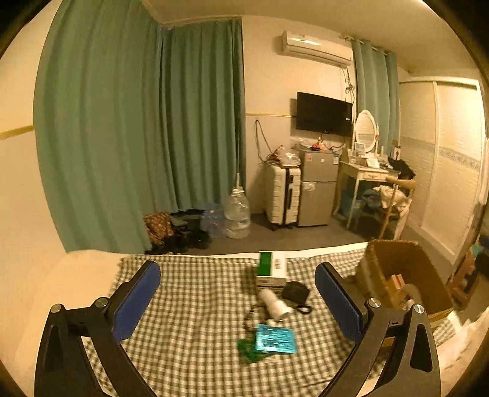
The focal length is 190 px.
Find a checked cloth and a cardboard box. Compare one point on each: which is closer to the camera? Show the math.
Checked cloth: pixel (182, 347), depth ≈ 33.2 cm
Cardboard box: pixel (272, 264), depth ≈ 48.3 cm
Compare the depths: 33.2 < 48.3
Answer: checked cloth
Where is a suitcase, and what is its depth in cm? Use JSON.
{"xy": [282, 182], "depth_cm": 168.7}
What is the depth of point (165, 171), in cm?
198.4
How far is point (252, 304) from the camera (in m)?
0.453
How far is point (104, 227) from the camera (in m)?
0.905
